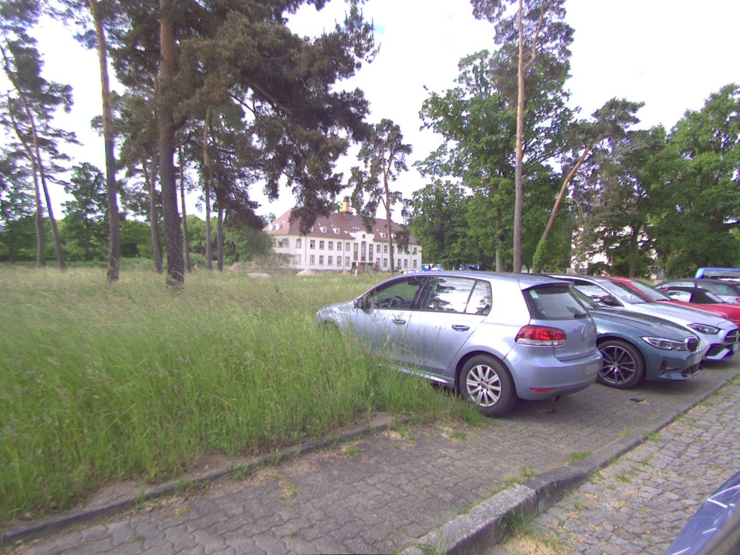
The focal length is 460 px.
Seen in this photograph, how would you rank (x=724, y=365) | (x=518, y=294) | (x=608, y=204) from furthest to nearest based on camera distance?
(x=608, y=204)
(x=724, y=365)
(x=518, y=294)

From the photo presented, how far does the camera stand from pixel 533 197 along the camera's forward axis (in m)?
57.8

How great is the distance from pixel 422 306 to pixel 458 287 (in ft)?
1.59

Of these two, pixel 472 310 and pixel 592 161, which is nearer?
pixel 472 310

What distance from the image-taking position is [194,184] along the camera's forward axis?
1204cm

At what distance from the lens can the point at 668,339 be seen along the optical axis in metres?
6.20

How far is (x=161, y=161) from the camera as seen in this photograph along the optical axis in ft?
39.1

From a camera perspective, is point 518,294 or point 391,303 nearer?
point 518,294

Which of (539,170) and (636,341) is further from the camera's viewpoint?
(539,170)

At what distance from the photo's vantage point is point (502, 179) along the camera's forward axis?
1941 inches

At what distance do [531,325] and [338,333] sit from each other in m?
2.01

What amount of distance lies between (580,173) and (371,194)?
1036 inches

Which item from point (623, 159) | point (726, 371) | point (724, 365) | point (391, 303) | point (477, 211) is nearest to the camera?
point (391, 303)

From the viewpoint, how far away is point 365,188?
63865mm

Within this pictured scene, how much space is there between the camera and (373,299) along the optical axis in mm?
5329

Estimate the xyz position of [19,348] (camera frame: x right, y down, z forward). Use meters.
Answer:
(-2.47, 0.48, 3.15)

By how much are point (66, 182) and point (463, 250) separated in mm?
56684

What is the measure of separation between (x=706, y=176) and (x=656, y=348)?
77289 millimetres

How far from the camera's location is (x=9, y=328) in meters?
2.94

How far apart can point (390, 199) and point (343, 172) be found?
55948 mm

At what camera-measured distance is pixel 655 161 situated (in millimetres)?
55698

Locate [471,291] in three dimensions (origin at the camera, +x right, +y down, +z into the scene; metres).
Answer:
(1.15, 0.15, 5.27)

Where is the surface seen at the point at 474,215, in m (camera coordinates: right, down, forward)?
(12.39, -7.04, 54.94)
